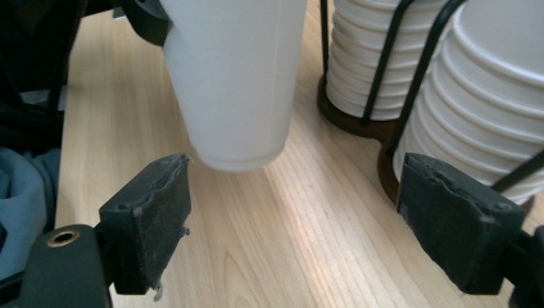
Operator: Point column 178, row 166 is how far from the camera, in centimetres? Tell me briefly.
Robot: That's 8.6 cm.
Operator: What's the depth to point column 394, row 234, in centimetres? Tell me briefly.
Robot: Estimated at 20.1 cm.
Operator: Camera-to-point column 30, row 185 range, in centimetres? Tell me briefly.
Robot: Estimated at 22.9 cm.
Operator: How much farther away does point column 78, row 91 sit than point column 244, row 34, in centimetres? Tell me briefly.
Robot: 21.6 cm, approximately.
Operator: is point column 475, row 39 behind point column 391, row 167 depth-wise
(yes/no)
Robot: No
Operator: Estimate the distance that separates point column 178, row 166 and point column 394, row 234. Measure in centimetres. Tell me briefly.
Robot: My estimate is 17.3 cm.
